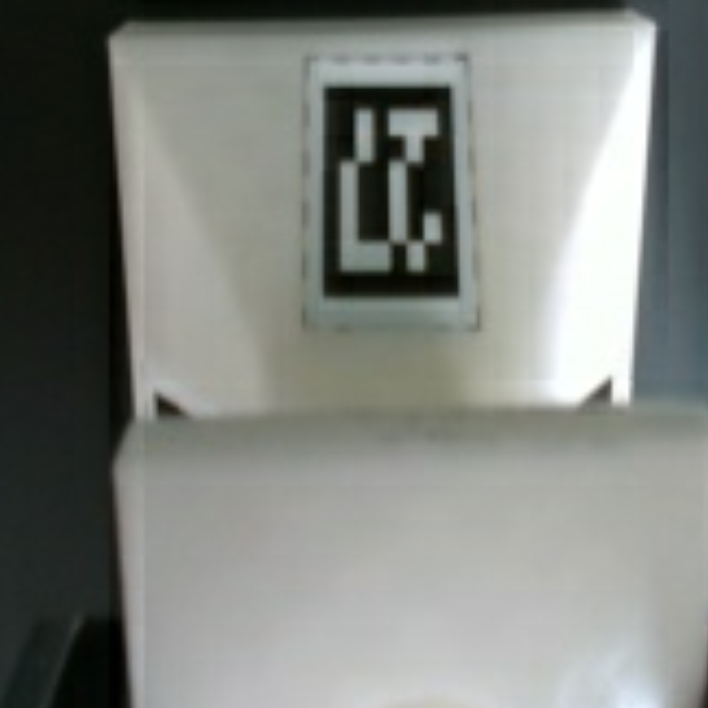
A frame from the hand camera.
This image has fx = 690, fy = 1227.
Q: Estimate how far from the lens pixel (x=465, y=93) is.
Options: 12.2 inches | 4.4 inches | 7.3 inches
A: 4.4 inches
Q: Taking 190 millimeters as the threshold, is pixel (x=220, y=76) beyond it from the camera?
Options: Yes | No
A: No
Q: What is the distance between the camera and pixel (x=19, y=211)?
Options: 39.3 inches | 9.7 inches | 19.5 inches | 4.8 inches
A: 4.8 inches
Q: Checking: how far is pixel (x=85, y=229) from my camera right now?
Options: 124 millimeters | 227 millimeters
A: 124 millimeters
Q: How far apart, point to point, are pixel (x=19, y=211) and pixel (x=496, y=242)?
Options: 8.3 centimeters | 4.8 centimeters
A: 8.3 centimeters
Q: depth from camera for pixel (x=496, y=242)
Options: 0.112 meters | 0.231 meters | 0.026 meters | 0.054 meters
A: 0.112 meters
